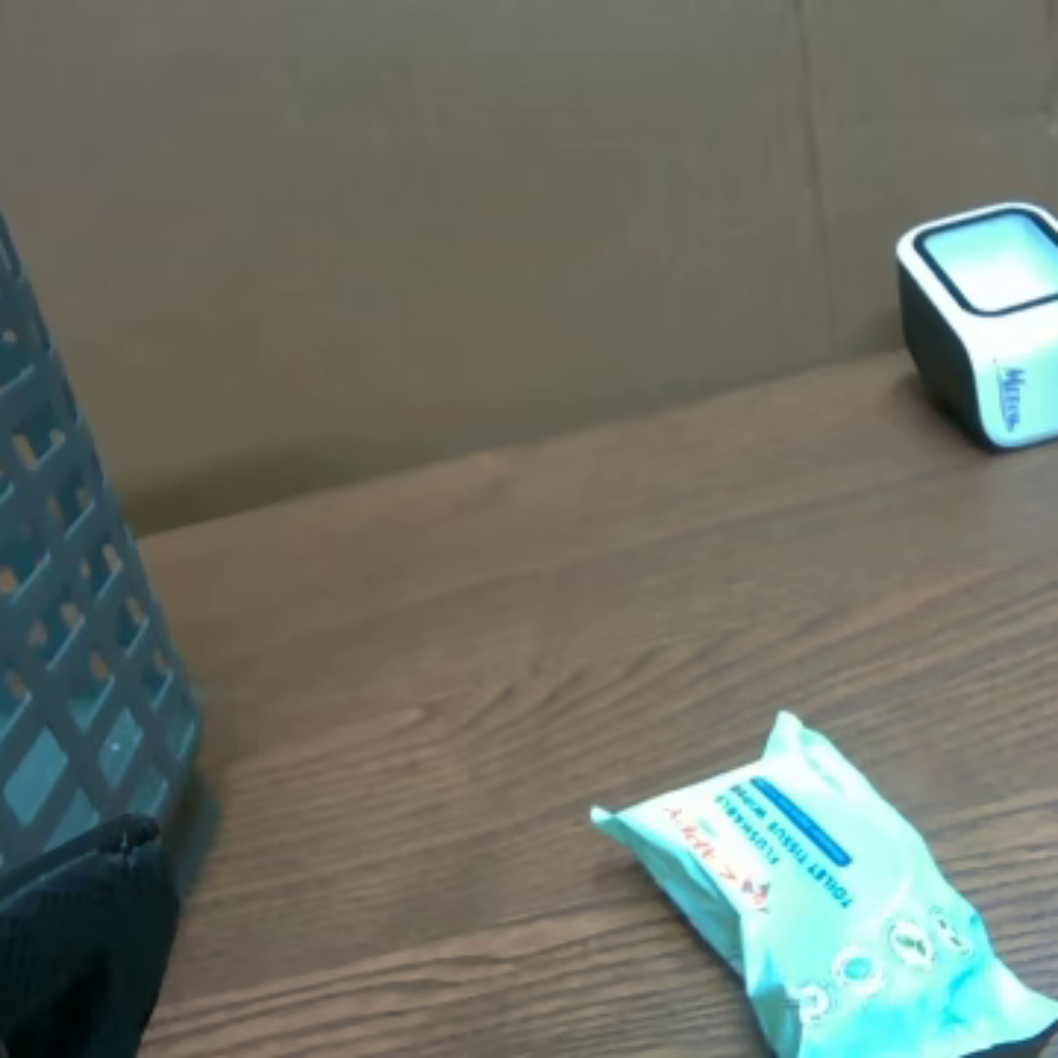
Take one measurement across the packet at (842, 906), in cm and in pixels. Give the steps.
Actual span ≈ 5.9 cm
Edge pixels: (747, 986), (921, 841)
Span in pixels = √((921 − 747)² + (986 − 841)²) = 226 px
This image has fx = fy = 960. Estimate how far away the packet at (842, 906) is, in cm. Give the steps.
Distance = focal length × actual span / span in pixels = 960 × 5.9 / 226 = 25.1 cm
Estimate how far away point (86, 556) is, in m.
0.301
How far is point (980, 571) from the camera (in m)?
0.401
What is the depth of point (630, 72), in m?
0.538
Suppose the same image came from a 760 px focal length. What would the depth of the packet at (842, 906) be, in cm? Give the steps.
Distance = focal length × actual span / span in pixels = 760 × 5.9 / 226 = 19.8 cm
